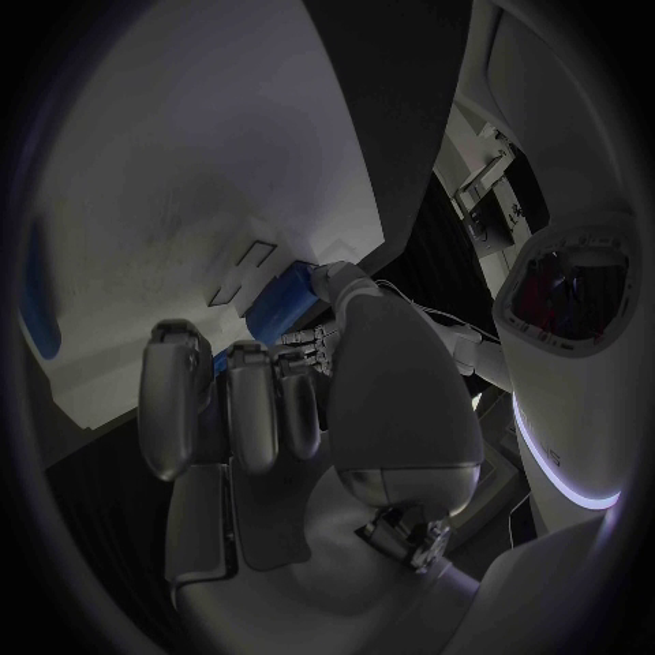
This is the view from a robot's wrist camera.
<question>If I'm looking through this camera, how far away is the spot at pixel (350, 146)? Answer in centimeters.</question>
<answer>Around 8.2 centimeters</answer>
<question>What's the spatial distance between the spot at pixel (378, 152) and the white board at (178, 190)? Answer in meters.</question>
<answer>Around 0.116 meters</answer>
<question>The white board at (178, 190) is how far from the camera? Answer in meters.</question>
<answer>Around 0.048 meters</answer>
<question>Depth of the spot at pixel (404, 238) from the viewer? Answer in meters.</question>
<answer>Around 0.421 meters</answer>
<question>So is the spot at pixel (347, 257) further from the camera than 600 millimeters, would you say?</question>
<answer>No</answer>
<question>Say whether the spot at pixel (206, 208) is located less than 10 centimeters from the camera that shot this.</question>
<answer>Yes</answer>
